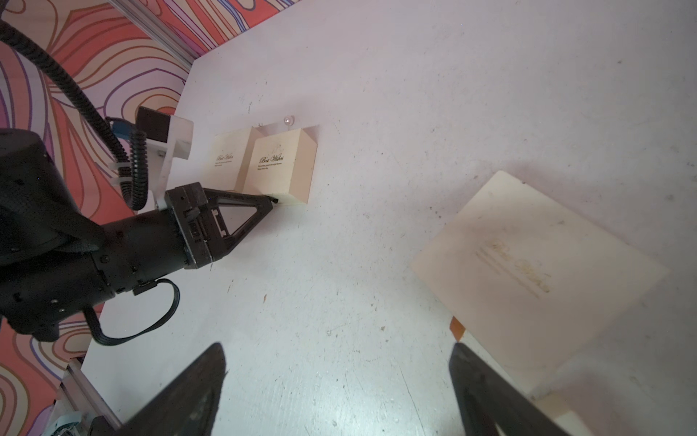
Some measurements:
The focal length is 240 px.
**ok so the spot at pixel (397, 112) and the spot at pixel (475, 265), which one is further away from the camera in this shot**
The spot at pixel (397, 112)

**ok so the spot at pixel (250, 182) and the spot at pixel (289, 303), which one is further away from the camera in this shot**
The spot at pixel (250, 182)

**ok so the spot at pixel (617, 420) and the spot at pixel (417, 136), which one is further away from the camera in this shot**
The spot at pixel (417, 136)

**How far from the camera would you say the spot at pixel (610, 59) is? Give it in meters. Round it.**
0.19 metres

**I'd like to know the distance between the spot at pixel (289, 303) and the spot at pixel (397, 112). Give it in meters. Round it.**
0.24 metres

